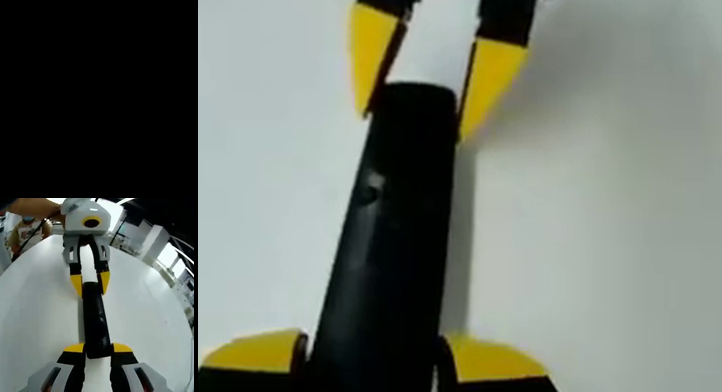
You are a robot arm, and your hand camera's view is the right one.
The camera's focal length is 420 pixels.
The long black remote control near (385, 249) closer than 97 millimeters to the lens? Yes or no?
no
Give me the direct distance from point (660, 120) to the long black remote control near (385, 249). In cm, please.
15.0 centimeters
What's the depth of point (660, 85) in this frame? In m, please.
0.208 meters
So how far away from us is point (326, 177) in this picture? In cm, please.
19.6 centimeters
